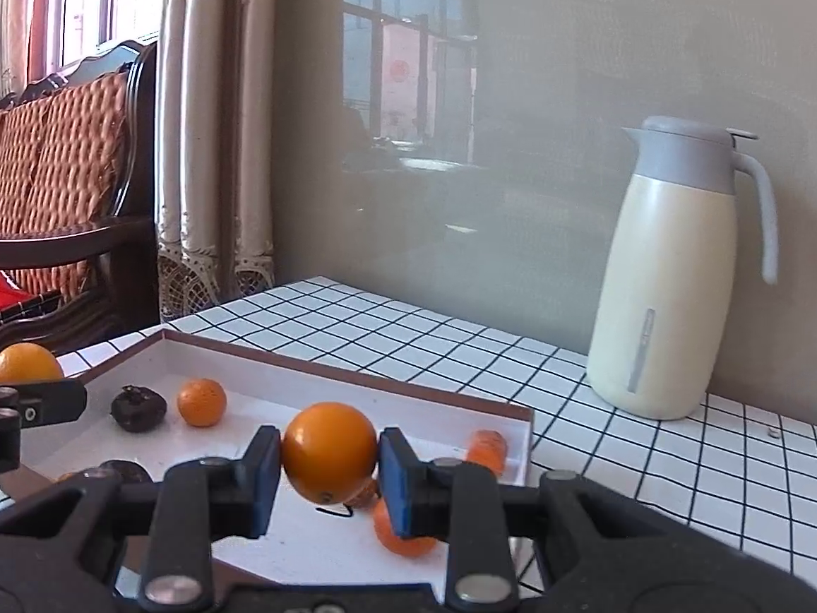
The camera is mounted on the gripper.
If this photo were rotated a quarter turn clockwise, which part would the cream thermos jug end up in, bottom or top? bottom
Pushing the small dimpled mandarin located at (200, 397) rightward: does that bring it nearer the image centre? yes
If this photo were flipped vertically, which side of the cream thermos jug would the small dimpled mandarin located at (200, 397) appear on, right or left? left
